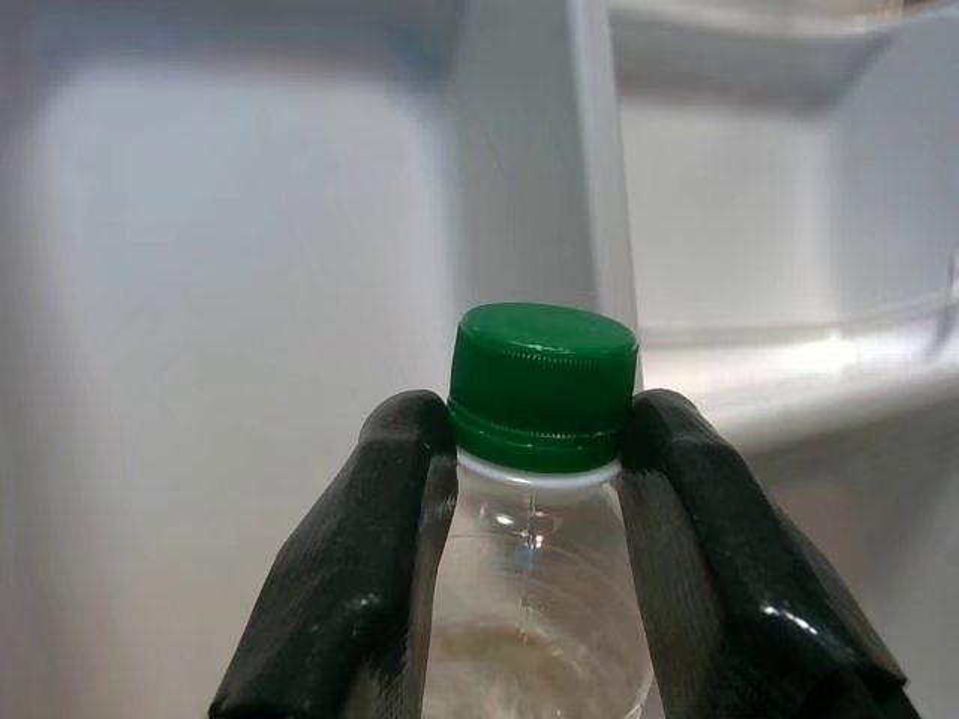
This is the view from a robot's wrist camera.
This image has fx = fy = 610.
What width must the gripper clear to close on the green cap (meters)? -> 0.027
